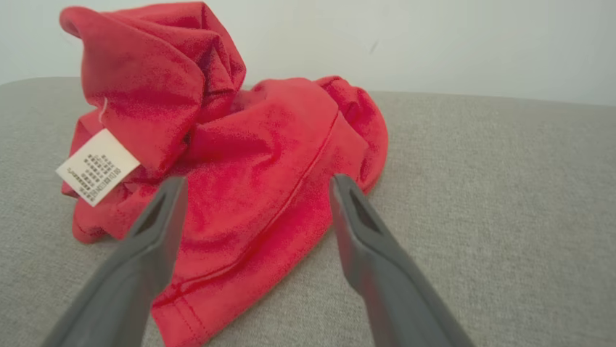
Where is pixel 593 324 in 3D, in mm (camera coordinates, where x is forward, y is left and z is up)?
(164, -126, -67)

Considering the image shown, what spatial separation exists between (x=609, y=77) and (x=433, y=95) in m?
0.254

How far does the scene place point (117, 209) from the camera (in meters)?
0.176

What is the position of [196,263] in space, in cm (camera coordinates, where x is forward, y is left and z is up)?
(17.1, 5.5, -4.4)

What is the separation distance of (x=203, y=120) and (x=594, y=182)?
0.816 ft

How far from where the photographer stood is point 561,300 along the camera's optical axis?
6.85 inches

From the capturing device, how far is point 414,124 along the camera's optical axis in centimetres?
31.2

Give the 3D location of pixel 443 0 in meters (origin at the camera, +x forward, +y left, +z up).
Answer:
(0.455, -0.167, 0.215)

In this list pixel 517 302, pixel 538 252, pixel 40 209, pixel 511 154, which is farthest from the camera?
pixel 511 154

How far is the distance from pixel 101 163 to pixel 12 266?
102 mm

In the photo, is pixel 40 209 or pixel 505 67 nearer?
pixel 40 209

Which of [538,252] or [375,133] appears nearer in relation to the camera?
[538,252]

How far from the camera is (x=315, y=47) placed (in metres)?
0.525

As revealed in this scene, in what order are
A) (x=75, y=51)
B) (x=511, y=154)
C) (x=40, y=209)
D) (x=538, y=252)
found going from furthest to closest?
(x=75, y=51)
(x=511, y=154)
(x=40, y=209)
(x=538, y=252)

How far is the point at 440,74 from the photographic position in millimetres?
504

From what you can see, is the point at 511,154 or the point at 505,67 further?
the point at 505,67

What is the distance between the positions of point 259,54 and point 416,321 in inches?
21.12

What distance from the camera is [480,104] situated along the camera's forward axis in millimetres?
352

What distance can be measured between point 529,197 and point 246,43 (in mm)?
449

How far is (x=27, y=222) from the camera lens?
0.734ft

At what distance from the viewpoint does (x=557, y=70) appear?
18.35 inches

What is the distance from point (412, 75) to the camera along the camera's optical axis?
1.685ft

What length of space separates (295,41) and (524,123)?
13.04 inches
